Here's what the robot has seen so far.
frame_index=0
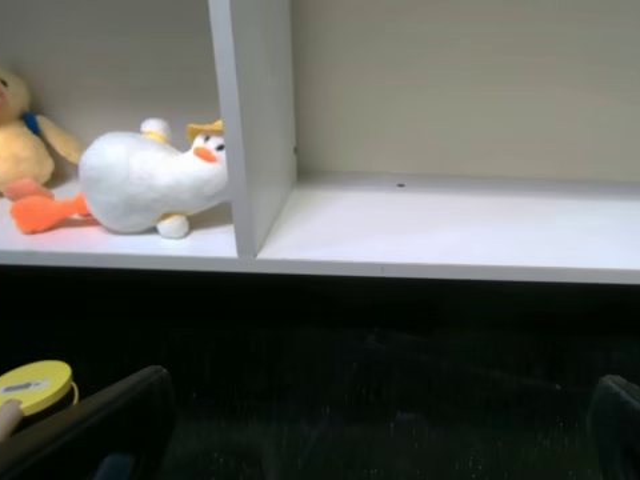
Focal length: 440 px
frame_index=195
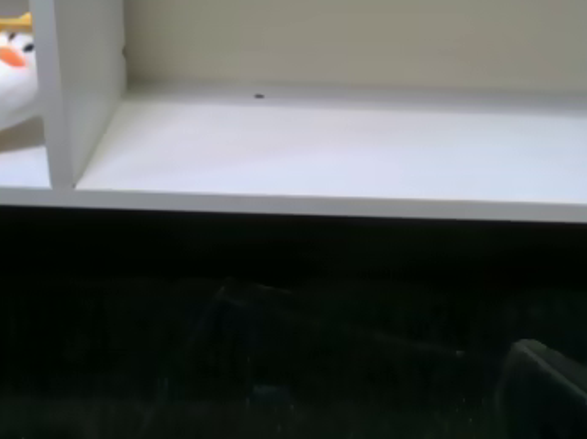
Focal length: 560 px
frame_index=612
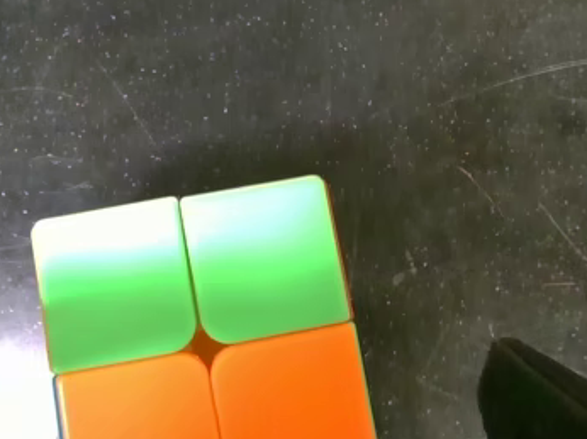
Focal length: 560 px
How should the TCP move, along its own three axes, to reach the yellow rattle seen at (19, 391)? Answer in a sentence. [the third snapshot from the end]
The move that takes the tool tip to the yellow rattle seen at (19, 391), in its own frame, is 25.3 centimeters left, 15.6 centimeters down and 13.6 centimeters forward.
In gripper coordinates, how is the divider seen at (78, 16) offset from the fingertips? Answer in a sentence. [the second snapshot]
Getting the fingertips onto the divider seen at (78, 16) requires moving 9.6 centimeters left, 0.2 centimeters up and 25.0 centimeters forward.
